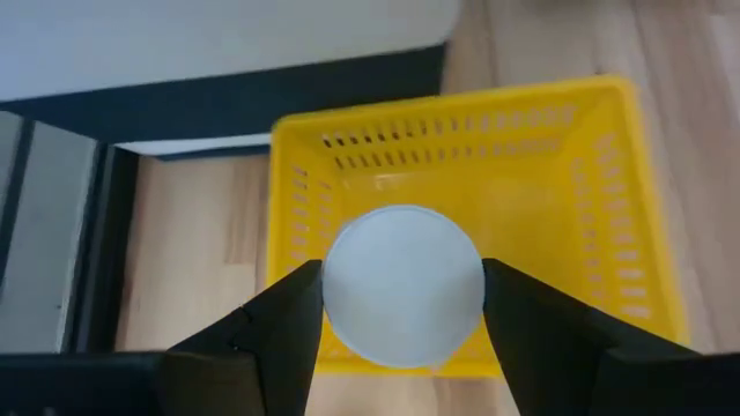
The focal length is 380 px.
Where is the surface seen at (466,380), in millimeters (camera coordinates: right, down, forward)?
(48, 87, 192)

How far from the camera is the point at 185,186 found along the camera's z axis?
0.263 metres

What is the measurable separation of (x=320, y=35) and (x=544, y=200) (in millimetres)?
143

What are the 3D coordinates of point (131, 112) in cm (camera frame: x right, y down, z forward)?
(-13.0, -5.3, 19.9)

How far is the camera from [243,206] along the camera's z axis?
0.248 metres

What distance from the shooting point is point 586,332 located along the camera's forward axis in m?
0.064

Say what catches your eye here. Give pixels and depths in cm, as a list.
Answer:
- white cap [402,287]: 10.3 cm

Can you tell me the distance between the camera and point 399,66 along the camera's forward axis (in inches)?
6.00

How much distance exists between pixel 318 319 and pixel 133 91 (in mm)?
153

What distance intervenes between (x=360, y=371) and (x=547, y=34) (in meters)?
0.221

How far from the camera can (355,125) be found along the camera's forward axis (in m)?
0.183

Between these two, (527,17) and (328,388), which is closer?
(328,388)

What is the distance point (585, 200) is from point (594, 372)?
0.138 meters

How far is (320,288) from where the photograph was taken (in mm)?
100

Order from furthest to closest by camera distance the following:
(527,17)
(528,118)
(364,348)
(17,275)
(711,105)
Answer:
1. (17,275)
2. (527,17)
3. (711,105)
4. (528,118)
5. (364,348)

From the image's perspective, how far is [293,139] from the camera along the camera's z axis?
0.619ft

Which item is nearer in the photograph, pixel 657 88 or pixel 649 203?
pixel 649 203

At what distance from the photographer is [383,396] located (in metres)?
0.199
